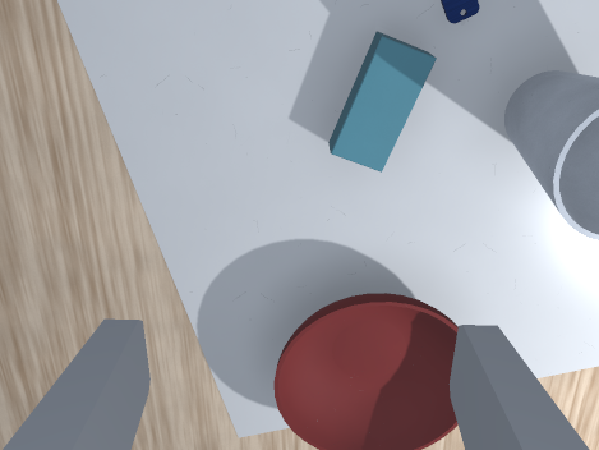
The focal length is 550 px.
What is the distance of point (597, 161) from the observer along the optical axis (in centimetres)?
33.6

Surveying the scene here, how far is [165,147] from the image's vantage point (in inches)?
14.30

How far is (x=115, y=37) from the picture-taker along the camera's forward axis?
330 millimetres

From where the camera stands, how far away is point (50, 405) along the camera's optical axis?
0.070m

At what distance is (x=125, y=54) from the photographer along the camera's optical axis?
1.098 feet

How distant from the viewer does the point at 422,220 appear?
0.391m

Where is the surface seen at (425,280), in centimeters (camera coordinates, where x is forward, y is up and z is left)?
(41.5, -4.1, -9.5)

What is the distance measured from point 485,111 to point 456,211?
0.240 ft

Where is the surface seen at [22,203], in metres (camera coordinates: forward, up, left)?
(0.381, 0.015, 0.193)

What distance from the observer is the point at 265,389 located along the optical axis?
18.16 inches

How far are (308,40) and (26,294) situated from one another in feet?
0.923

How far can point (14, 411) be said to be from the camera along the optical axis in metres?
0.469
